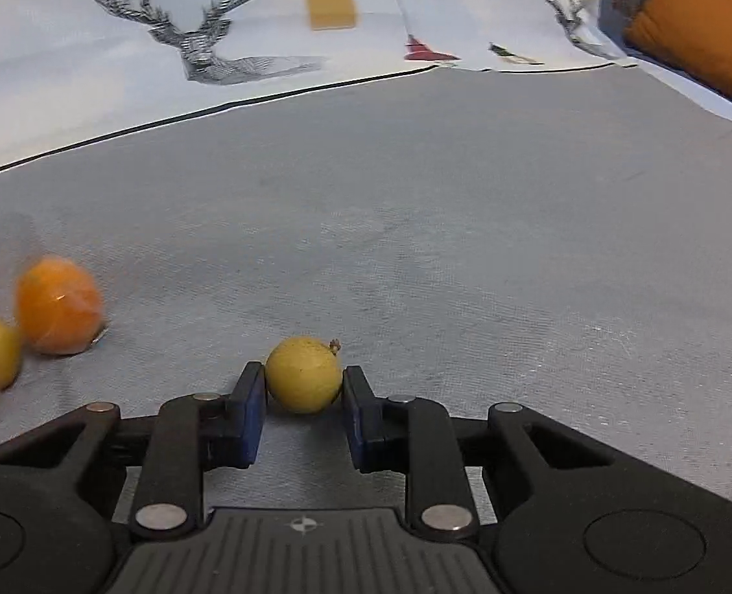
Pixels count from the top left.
> what is the distance from camera to the spot at pixel 528,87 minus the distance to the small yellow fruit at 303,375
Give it in millimeters.
323
> At what distance from the camera does the spot at pixel 537,226 appear? Give it in millimeters.
252
> Can you tell if the spot at pixel 353,265 is more than 120 millimetres away from the camera?
yes
> Seen from the camera, which is farther off, the spot at pixel 424,471 or the spot at pixel 212,366?
spot at pixel 212,366
> Straight-line distance, the small yellow fruit at 303,375 to the spot at pixel 424,471? Give it in millimeters.
65
